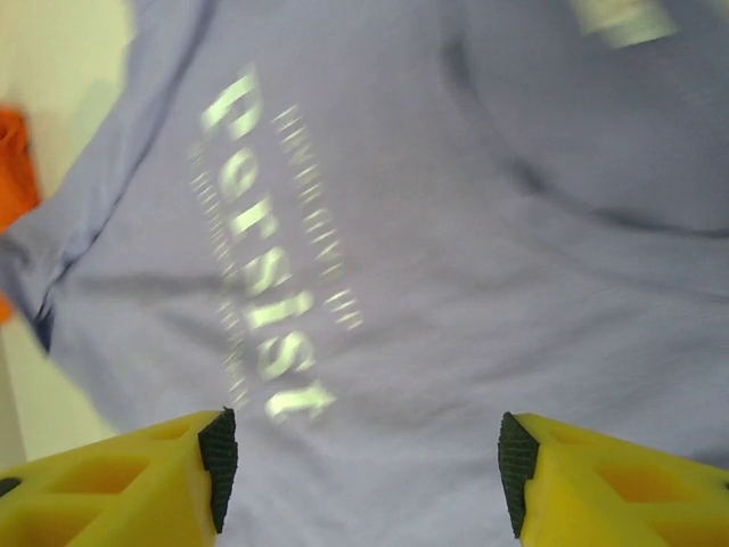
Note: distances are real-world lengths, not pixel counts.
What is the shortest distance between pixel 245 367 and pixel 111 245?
198 mm

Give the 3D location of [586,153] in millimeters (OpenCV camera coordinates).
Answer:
(73, -39, 146)

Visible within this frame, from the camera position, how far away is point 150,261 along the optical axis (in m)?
0.340

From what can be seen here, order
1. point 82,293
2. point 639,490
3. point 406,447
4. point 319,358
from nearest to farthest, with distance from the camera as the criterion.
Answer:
point 639,490 → point 406,447 → point 319,358 → point 82,293

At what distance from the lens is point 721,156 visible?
0.124 metres

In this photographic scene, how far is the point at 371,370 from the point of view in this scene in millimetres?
211

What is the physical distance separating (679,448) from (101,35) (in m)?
0.455

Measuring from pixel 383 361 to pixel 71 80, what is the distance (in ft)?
1.330

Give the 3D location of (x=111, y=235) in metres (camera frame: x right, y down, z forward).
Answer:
(-0.216, -0.033, 0.382)

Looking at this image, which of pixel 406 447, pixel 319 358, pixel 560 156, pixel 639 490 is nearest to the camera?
pixel 639 490

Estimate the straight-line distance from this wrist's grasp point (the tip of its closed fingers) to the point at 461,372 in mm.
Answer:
96

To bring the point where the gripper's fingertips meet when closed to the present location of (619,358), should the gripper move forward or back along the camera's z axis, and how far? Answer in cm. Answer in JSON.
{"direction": "forward", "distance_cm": 5.1}

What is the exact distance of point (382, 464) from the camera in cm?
21.2

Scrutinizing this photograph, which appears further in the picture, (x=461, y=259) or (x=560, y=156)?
(x=461, y=259)

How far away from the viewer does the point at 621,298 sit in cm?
14.3

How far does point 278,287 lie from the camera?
24.9 centimetres

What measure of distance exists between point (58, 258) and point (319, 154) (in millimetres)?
370

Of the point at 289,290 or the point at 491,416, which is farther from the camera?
the point at 289,290

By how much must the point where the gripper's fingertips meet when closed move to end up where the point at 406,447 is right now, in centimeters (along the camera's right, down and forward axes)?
(1.8, 4.5, 10.8)

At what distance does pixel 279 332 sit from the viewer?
0.252 meters

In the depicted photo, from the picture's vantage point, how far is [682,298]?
0.435ft

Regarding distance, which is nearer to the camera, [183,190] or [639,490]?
[639,490]

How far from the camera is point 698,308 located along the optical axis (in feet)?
0.428

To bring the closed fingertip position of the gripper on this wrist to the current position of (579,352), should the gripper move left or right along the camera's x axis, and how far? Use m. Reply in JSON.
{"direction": "right", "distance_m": 0.073}

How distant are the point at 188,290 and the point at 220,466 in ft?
0.800

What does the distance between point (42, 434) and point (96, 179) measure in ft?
1.292

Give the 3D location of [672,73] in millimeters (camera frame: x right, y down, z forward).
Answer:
(90, -58, 129)
